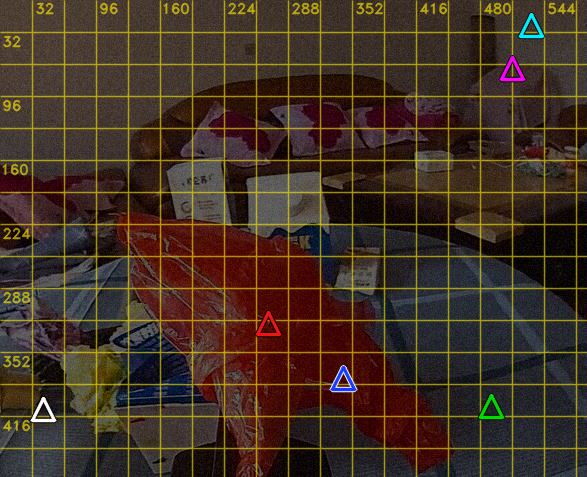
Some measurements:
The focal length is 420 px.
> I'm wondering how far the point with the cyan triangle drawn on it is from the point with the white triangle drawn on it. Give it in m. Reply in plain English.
Measured in 3D, the distance from the point with the white triangle drawn on it to the point with the cyan triangle drawn on it is 4.48 m.
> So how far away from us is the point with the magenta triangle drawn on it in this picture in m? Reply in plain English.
The distance from the camera to the point with the magenta triangle drawn on it is 3.38 m.
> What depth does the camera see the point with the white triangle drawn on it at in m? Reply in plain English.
The estimated depth of the point with the white triangle drawn on it from the camera is 0.26 m.
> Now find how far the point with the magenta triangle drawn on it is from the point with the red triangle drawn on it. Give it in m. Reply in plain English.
The 3D distance between the point with the red triangle drawn on it and the point with the magenta triangle drawn on it comes to 4.21 m.
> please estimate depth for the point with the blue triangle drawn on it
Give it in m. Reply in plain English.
Relative to the camera, the point with the blue triangle drawn on it sits at a depth of 0.11 m.
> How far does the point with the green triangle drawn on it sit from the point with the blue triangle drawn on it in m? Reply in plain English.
The point with the green triangle drawn on it lies at a distance from the point with the blue triangle drawn on it of about 0.18 m.
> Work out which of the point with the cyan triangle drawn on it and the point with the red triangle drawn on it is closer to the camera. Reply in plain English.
Of the point with the red triangle drawn on it and the point with the cyan triangle drawn on it, the one nearer the lens is the point with the red triangle drawn on it.
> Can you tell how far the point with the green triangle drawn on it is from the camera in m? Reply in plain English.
The camera depth at the point with the green triangle drawn on it is 0.23 m.
